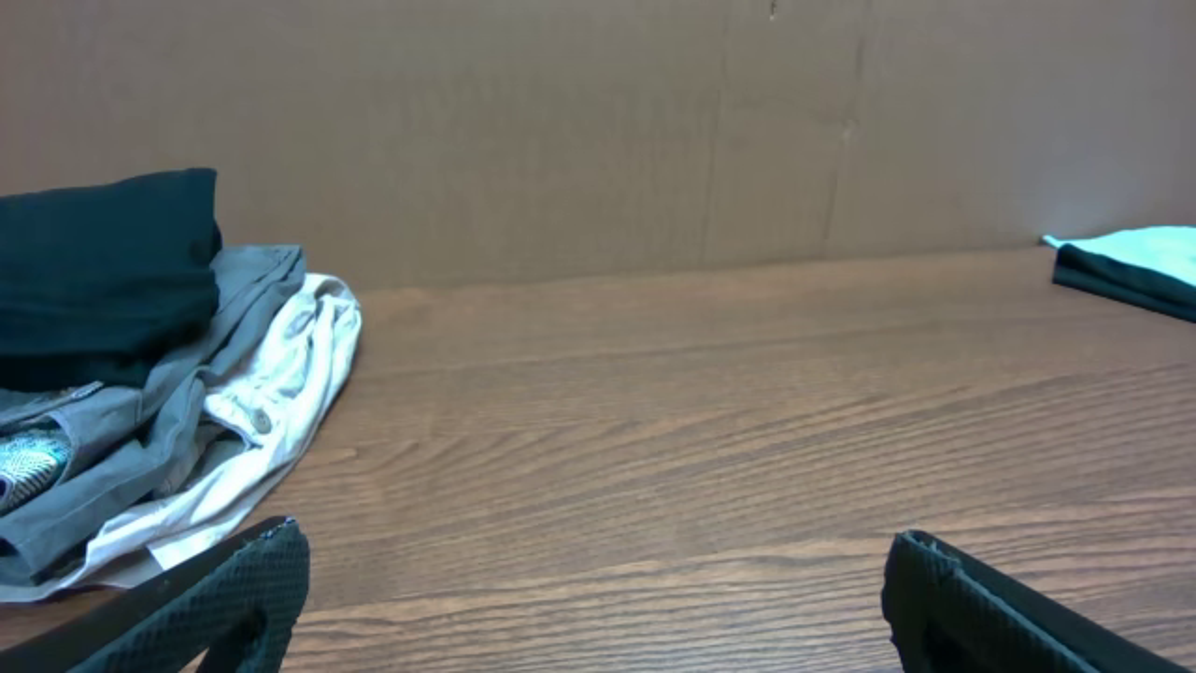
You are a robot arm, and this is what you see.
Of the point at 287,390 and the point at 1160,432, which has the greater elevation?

The point at 287,390 is higher.

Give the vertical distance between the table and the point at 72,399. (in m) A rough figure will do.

It's 0.09 m up.

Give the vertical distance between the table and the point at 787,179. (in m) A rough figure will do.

It's 0.09 m up.

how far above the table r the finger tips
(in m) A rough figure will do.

The drop is 0.18 m.

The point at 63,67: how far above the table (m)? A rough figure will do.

Its height is 0.21 m.

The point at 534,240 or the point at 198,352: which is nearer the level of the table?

It's the point at 534,240.

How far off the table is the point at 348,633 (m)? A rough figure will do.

It's 0.00 m up.

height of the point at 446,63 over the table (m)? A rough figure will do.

Its height is 0.21 m.

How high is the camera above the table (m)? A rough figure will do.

The camera is at 0.25 m.

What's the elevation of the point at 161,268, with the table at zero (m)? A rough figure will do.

It's 0.13 m up.

